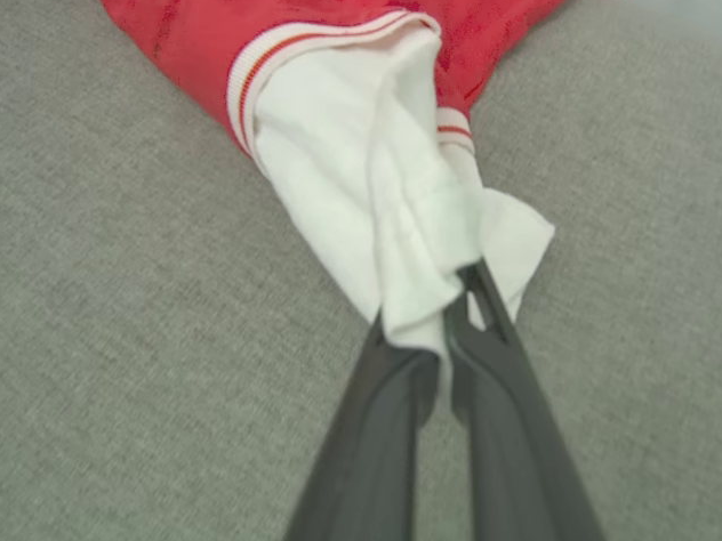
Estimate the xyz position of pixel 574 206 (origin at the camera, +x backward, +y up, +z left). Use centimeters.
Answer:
(-19.5, 2.4, -7.7)

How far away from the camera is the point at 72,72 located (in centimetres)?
21.6

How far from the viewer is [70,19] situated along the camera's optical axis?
0.751 feet

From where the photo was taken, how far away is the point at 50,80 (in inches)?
8.45

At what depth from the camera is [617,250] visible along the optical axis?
7.35 inches

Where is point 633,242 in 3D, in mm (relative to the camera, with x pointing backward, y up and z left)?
(-188, 10, -97)

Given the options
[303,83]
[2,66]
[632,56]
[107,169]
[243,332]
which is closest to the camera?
[303,83]

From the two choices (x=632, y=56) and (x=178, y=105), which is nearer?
(x=178, y=105)

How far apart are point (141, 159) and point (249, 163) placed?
0.120 ft

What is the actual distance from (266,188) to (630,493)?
147 millimetres

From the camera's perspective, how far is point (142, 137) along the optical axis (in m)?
0.203

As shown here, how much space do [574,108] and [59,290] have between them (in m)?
0.195

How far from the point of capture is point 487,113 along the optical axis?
0.212 metres

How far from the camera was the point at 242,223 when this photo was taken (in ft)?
0.617

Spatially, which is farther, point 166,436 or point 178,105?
point 178,105

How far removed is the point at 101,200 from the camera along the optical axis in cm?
19.2

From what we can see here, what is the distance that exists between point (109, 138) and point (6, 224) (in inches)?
1.66

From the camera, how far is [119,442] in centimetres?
16.1

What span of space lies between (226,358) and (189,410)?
1.7 centimetres

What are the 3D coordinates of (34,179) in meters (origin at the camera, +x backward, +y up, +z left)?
(-0.196, 0.031, 0.108)

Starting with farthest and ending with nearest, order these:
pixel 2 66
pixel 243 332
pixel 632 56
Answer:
pixel 632 56
pixel 2 66
pixel 243 332

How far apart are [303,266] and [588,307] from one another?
0.094m
